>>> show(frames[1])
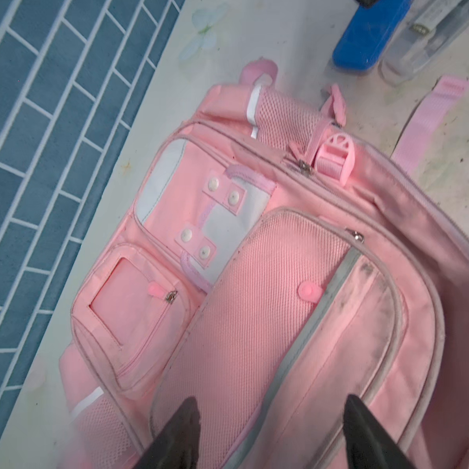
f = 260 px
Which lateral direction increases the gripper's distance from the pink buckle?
Left

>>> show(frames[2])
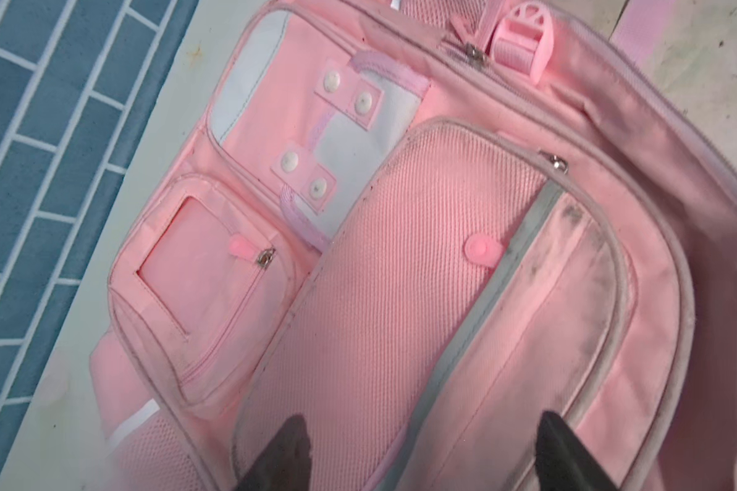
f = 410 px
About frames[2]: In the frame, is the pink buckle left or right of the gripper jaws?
Right

